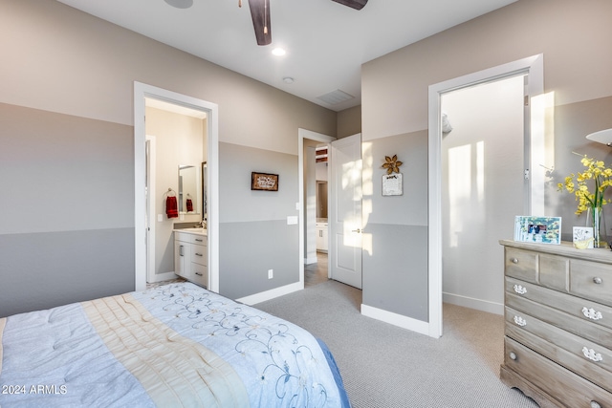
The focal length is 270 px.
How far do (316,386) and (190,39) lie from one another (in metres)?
3.09

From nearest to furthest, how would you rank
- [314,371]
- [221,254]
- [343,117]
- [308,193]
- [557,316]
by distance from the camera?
1. [314,371]
2. [557,316]
3. [221,254]
4. [343,117]
5. [308,193]

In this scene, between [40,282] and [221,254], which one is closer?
[40,282]

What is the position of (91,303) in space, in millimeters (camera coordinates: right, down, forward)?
(-1365, 632, 1737)

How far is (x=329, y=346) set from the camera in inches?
99.1

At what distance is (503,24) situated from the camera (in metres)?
2.26

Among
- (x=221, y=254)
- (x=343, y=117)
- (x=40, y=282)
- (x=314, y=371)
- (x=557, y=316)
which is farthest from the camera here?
(x=343, y=117)

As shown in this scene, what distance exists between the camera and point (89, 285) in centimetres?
226

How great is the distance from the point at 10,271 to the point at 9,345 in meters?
1.12

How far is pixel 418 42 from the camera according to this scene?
2.77 m

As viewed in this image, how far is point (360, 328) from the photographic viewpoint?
9.45ft

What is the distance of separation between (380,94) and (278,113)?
145 centimetres

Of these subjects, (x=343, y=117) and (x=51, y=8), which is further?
(x=343, y=117)

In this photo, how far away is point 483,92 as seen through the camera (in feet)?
10.9

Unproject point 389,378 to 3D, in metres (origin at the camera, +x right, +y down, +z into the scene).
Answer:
(0.63, 1.31, 2.04)

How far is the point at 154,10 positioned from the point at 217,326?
8.37 ft

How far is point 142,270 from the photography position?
2.53m

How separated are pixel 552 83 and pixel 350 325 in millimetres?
2748

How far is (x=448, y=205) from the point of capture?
361 cm

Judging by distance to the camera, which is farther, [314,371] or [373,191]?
[373,191]

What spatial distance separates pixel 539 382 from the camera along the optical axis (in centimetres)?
172

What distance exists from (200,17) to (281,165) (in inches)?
76.1

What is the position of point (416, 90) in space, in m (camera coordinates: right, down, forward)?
(1.13, -1.16, 2.79)
